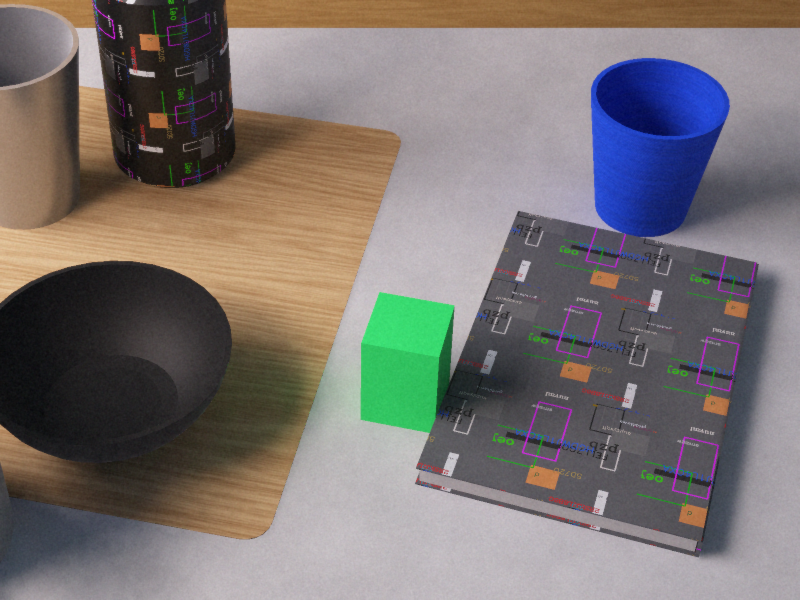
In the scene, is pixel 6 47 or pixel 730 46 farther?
pixel 730 46

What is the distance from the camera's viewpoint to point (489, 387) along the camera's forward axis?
74.0cm

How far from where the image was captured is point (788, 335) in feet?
2.595

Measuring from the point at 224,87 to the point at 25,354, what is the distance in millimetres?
200

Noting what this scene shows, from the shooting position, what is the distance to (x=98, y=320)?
76.1cm

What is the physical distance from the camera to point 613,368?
0.752 metres

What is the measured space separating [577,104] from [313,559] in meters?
0.391

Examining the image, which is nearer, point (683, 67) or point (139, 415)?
point (139, 415)

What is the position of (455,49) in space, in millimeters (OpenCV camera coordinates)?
(37, -168, 982)

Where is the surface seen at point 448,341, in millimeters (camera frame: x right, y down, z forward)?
(24, 20, 723)

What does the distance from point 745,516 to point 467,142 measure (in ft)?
1.031

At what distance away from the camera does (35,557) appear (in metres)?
0.673

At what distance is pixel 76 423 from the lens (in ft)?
2.384

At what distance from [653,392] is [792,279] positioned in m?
0.137

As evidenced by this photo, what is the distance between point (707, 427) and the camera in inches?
28.52

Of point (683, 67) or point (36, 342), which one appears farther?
point (683, 67)

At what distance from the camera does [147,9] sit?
2.547 feet
